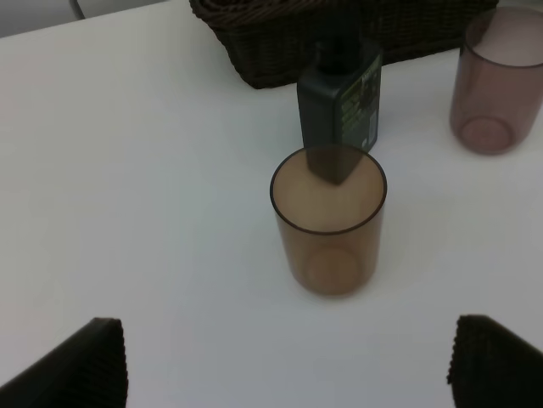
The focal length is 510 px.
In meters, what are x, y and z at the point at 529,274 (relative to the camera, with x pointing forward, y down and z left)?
(0.366, 0.051, -0.181)

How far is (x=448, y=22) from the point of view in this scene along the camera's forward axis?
0.475 m

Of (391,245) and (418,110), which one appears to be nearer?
(391,245)

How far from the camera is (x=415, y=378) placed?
33.5 cm

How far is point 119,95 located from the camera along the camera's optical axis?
1.733 ft

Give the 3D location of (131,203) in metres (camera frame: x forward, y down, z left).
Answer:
(0.446, 0.002, 0.121)

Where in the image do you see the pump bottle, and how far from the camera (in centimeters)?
(339, 105), 36.0 centimeters

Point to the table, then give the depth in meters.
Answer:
(153, 169), 0.465 meters

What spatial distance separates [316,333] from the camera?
1.181 ft

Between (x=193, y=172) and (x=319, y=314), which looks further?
(x=193, y=172)

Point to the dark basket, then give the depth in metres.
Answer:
(280, 42), 0.455 metres

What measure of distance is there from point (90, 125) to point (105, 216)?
11.5cm

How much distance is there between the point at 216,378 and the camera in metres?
0.350

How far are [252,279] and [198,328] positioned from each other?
5.3 cm

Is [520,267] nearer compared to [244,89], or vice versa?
[520,267]

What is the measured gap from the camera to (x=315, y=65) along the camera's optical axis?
1.199ft

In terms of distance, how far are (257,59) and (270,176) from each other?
11.0cm

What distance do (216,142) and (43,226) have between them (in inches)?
6.50

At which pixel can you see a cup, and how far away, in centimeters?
[329, 221], 38.0 centimeters

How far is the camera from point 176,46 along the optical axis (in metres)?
0.563

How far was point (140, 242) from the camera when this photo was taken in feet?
1.382
